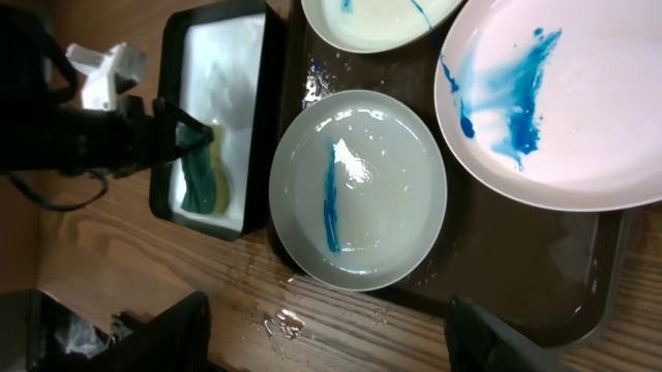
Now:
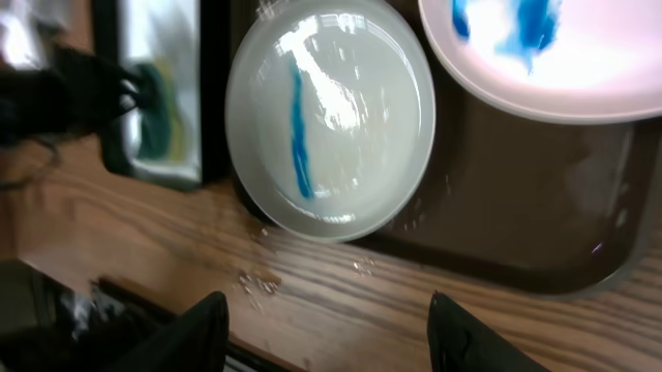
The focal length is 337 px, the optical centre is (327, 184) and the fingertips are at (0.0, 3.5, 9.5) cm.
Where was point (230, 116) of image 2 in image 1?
[273, 180]
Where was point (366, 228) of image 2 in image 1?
[384, 282]
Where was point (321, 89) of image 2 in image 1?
[352, 165]
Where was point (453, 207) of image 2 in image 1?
[460, 269]
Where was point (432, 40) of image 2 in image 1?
[445, 138]
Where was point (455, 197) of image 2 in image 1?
[461, 261]
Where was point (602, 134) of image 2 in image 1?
[577, 219]
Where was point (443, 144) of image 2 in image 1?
[452, 217]
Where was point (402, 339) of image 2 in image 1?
out of view
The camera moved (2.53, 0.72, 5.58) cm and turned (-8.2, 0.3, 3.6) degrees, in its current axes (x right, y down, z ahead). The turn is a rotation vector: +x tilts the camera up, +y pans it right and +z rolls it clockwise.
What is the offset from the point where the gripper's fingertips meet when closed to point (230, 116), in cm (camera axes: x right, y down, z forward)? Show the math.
In image 1: (273, 180)
Lens distortion: small
Without the rotation = (273, 180) rotated by (8.2, -0.3, -3.6) degrees = (269, 135)
Disparity in x = 269 - 230 = 39 px
Pixels from centre = 269 - 327 = -58 px
Depth = (focal length * move right - pixels from centre * move ahead) / disparity = (337 * 2.53 - (-58) * 5.58) / 39 = (852.61 - (-323.64)) / 39 = 1176.25 / 39 = 30.2 cm
Right of the camera = (x - centre x) * depth / focal length = (230 - 327) * 30.2 / 337 = -8.7 cm
Down from the camera = (y - centre y) * depth / focal length = (116 - 184) * 30.2 / 337 = -6.1 cm
Offset = (right, down, depth) - fingertips = (-8.7, -6.1, 30.2) - (0.0, 3.5, 9.5) = (-8.7, -9.6, 20.7) cm
Between the fingers? no
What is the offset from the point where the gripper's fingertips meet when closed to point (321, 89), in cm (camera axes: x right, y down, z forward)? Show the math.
In image 1: (352, 165)
Lens distortion: small
Without the rotation = (352, 165) rotated by (8.2, -0.3, -3.6) degrees = (348, 114)
Disparity in x = 348 - 321 = 27 px
Pixels from centre = 348 - 327 = 21 px
Depth = (focal length * move right - pixels from centre * move ahead) / disparity = (337 * 2.53 - 21 * 5.58) / 27 = (852.61 - 117.18) / 27 = 735.43 / 27 = 27.2 cm
Right of the camera = (x - centre x) * depth / focal length = (321 - 327) * 27.2 / 337 = -0.5 cm
Down from the camera = (y - centre y) * depth / focal length = (89 - 184) * 27.2 / 337 = -7.7 cm
Offset = (right, down, depth) - fingertips = (-0.5, -7.7, 27.2) - (0.0, 3.5, 9.5) = (-0.5, -11.2, 17.7) cm
Between the fingers? no
